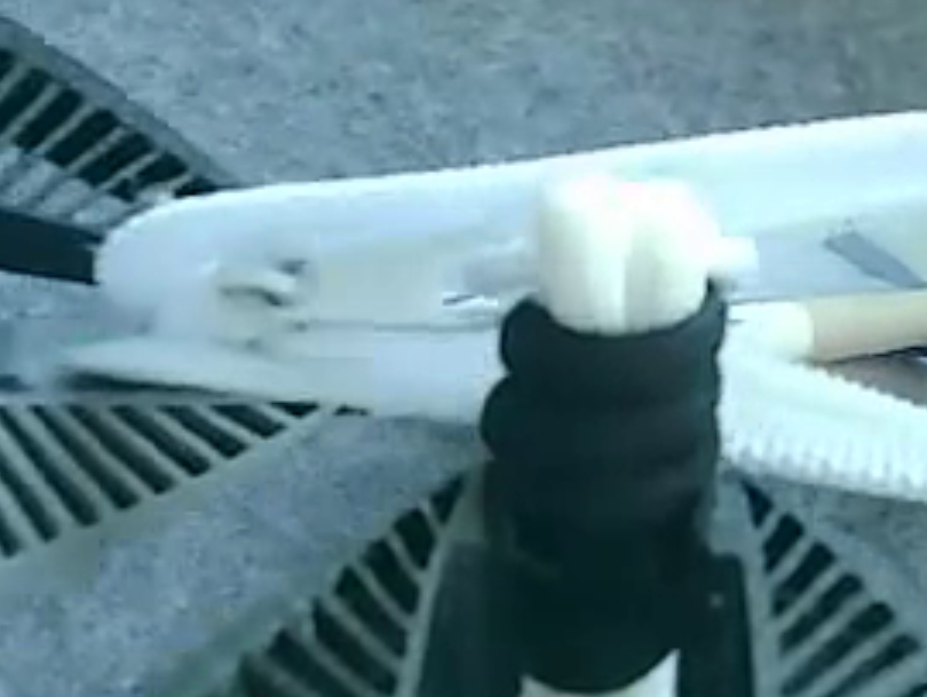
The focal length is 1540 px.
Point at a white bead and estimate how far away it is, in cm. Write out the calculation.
Position in the image: (623, 245)
Edges: (635, 329), (643, 182)
Size in pixels = sqrt((643 - 635)^2 + (329 - 182)^2) = 147 px
Actual size ≈ 1.0 cm
Distance = focal length * actual size / size in pixels = 1540 * 1.0 / 147 = 10.5 cm
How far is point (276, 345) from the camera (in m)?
0.150
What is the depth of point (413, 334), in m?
0.145
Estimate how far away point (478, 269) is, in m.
0.139
